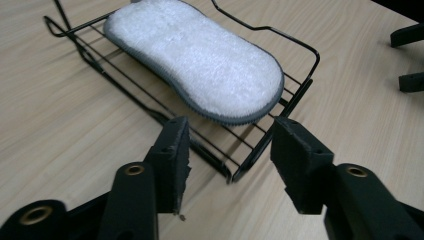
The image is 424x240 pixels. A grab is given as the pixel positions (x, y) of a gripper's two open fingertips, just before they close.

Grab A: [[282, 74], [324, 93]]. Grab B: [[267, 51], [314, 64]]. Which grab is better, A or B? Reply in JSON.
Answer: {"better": "A", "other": "off_balance"}

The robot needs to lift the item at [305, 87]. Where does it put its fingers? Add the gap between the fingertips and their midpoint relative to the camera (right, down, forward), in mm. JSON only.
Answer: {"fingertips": [[288, 81], [313, 91]], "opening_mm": 29, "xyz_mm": [97, -37, 236]}

